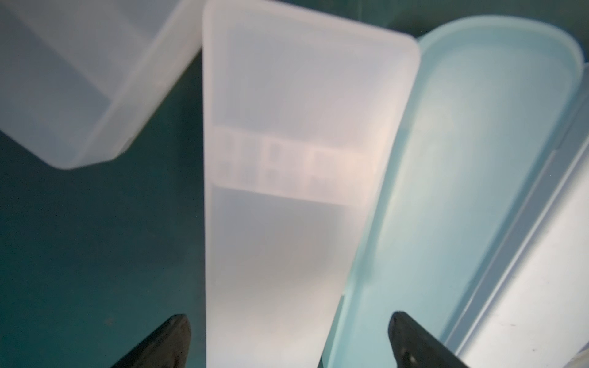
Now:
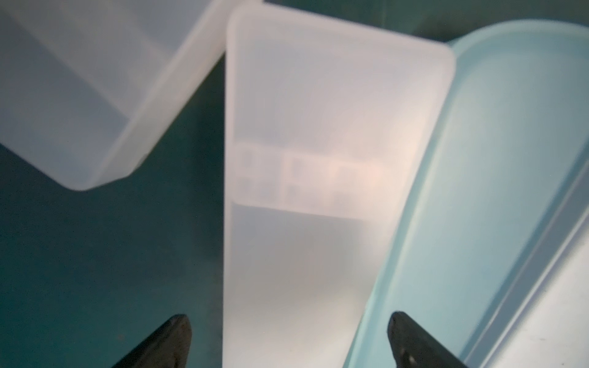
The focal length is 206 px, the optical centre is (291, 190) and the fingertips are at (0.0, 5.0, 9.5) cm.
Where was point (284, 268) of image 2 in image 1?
[265, 251]
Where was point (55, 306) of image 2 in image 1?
[45, 290]
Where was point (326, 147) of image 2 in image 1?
[302, 134]
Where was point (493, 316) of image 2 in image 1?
[468, 303]
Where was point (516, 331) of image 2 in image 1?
[488, 316]
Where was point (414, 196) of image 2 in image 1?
[389, 183]
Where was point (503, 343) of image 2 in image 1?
[477, 329]
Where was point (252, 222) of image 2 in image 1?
[233, 205]
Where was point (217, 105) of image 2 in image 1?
[200, 94]
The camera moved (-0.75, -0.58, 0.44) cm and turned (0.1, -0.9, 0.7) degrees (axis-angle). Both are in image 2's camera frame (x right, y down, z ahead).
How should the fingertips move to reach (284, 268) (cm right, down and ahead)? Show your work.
In image 1: (265, 251)
Lens distortion: small
Corrected for the turn = (265, 251) rotated by (-0.1, 0.9, -0.7) degrees = (269, 252)
Parallax in y = 252 - 268 = -16 px
Pixels from centre = 252 - 190 = 62 px
Depth = (focal length · move down - pixels from centre · move ahead) / parallax = (206 · (-0.58) - 62 · 0.44) / (-16) = (-119.48 - 27.28) / (-16) = -146.76 / (-16) = 9.2 cm
Right of the camera ≈ -0.3 cm
Down from the camera ≈ 3.2 cm
From the fingertips = (right, down, depth) - fingertips = (-0.3, 3.2, 9.2) - (0.0, 5.0, 9.5) = (-0.3, -1.8, -0.3) cm
Would closing now pinch that exact spot? no
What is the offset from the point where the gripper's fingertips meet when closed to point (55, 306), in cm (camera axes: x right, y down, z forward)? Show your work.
In image 1: (45, 290)
Lens distortion: small
Corrected for the turn = (45, 290) rotated by (-0.1, 0.9, -0.7) degrees = (54, 292)
Parallax in y = 292 - 306 = -14 px
Pixels from centre = 292 - 190 = 102 px
Depth = (focal length · move down - pixels from centre · move ahead) / parallax = (206 · (-0.58) - 102 · 0.44) / (-14) = (-119.48 - 44.88) / (-14) = -164.36 / (-14) = 11.7 cm
Right of the camera ≈ -13.5 cm
Down from the camera ≈ 6.2 cm
From the fingertips = (right, down, depth) - fingertips = (-13.5, 6.2, 11.7) - (0.0, 5.0, 9.5) = (-13.5, 1.2, 2.2) cm
Would closing now pinch that exact spot? no
